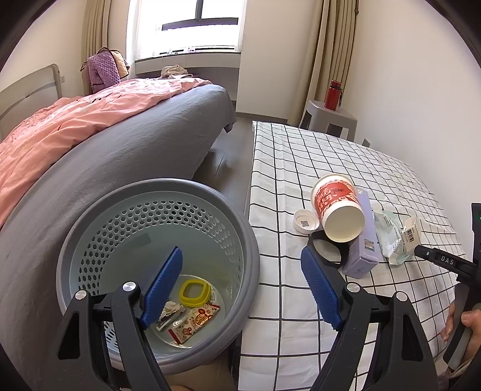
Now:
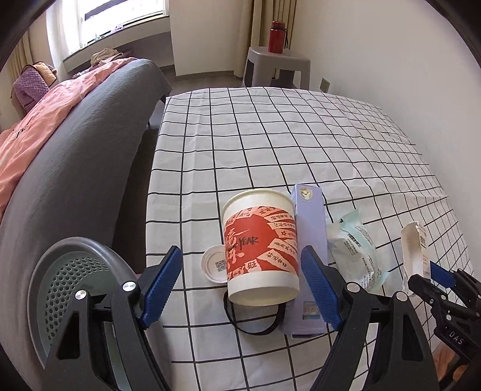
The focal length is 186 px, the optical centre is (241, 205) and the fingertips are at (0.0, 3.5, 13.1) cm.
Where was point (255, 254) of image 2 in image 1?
[343, 194]
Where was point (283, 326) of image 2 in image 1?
[348, 262]
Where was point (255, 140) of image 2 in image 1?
[321, 165]
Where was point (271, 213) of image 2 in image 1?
[347, 184]
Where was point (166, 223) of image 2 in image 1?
[266, 191]
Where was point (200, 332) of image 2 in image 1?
[288, 262]
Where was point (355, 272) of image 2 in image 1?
[389, 239]
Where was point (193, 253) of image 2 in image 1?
[286, 212]
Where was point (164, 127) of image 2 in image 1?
[259, 138]
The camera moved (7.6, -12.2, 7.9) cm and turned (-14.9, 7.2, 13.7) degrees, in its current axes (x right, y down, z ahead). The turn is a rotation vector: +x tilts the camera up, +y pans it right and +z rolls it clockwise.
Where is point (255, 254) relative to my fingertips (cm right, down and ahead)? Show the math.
In image 1: (343, 194)
Lens distortion: large, but it has little effect on this depth
With the camera's turn undone = (343, 194) rotated by (14.9, -7.2, -13.7) degrees = (309, 124)
Parallax in y = 124 − 254 = -130 px
Pixels from centre = 124 − 205 = -81 px
Depth = (focal length × move down − pixels from centre × move ahead) ÷ parallax = (186 × (-12.2) − (-81) × 7.9) ÷ (-130) = (-2269.2 − (-639.9)) ÷ (-130) = -1629.3 ÷ (-130) = 12.5 cm
Right of the camera = (x − centre x) × depth ÷ focal length = (255 − 241) × 12.5 ÷ 186 = 0.9 cm
Down from the camera = (y − centre y) × depth ÷ focal length = (254 − 205) × 12.5 ÷ 186 = 3.3 cm
Offset = (right, down, depth) − fingertips = (0.9, 3.3, 12.5) − (0.0, 3.5, 13.1) = (0.9, -0.2, -0.6) cm
Would the fingertips close on that exact spot? yes
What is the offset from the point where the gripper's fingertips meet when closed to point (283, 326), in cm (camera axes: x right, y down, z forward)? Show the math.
In image 1: (348, 262)
Lens distortion: too large to triangulate
Estimated depth ≈ 13.8 cm
Right of the camera ≈ 3.8 cm
Down from the camera ≈ 10.9 cm
Offset = (right, down, depth) − fingertips = (3.8, 10.9, 13.8) − (0.0, 3.5, 13.1) = (3.8, 7.4, 0.7) cm
Would the fingertips close on that exact spot? no
